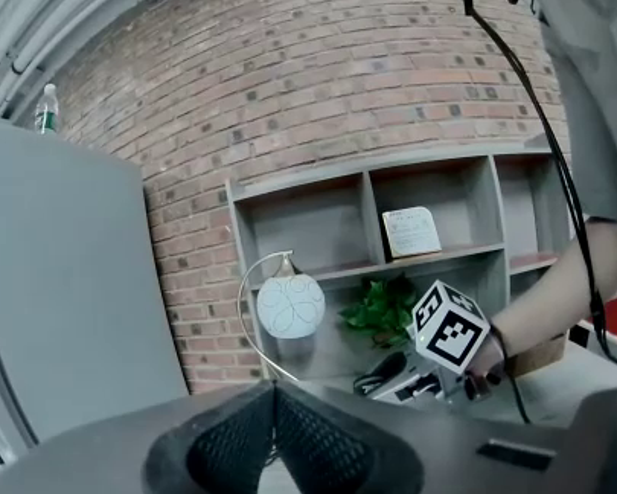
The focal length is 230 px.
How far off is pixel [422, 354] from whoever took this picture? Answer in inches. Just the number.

9.4

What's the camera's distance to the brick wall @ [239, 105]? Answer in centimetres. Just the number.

66.1

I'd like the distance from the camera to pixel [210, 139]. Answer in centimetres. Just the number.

67.4

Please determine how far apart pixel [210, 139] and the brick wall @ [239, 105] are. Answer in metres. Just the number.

0.144

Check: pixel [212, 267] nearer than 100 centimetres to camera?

Yep.

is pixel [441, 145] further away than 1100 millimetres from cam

Nope.

